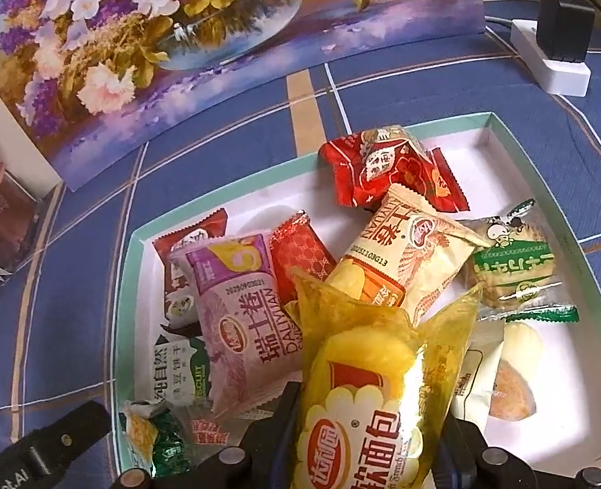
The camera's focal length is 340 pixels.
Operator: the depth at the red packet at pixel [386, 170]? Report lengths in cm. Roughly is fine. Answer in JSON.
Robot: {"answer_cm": 17}
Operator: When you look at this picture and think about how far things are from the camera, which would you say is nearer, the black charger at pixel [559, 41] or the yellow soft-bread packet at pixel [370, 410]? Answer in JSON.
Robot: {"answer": "yellow soft-bread packet"}
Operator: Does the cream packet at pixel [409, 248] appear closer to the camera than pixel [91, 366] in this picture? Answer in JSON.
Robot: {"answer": true}
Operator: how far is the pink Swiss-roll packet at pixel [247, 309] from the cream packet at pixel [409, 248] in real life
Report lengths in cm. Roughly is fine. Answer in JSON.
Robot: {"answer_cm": 8}
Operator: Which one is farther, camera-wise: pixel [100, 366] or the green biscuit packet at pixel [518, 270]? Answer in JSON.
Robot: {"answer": "pixel [100, 366]"}
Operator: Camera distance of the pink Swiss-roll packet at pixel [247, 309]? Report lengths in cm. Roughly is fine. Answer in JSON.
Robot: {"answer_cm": 16}
